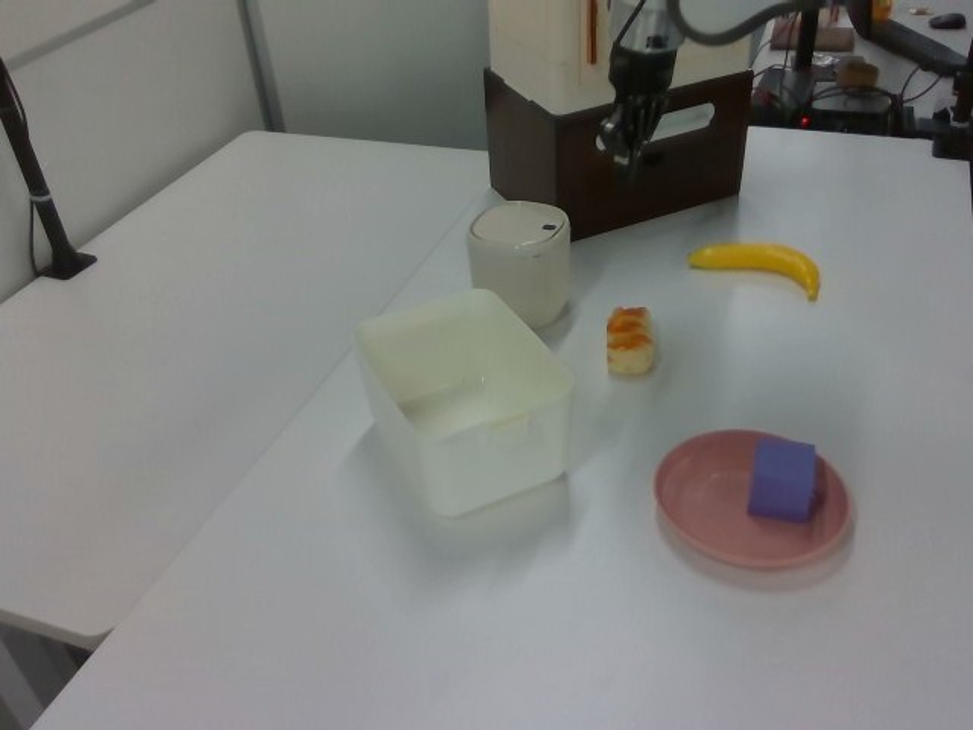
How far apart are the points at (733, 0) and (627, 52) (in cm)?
19.4
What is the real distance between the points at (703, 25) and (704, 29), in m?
0.006
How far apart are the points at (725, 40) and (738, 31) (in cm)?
1.7
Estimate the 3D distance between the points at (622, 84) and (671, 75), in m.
0.057
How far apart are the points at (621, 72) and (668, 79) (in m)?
0.056
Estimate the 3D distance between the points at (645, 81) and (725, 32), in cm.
17.0
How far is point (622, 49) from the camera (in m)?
1.056
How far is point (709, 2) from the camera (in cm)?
88.0
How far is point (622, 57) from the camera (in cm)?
105.7
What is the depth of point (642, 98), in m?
1.103
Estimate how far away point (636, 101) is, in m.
1.094
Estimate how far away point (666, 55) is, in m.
1.050
